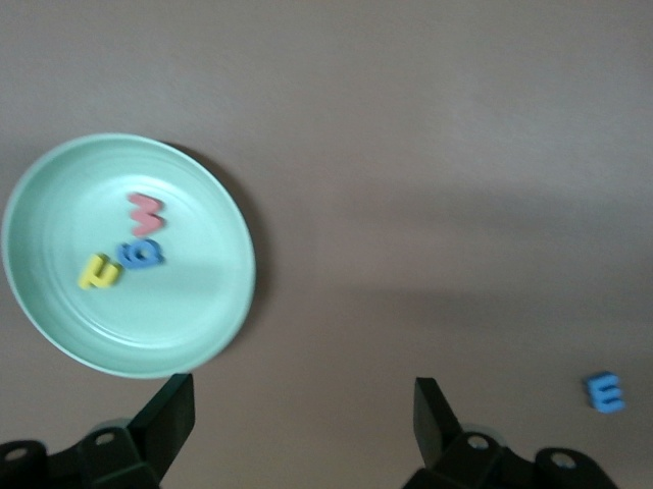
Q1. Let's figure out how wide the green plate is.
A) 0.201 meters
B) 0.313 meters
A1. A)

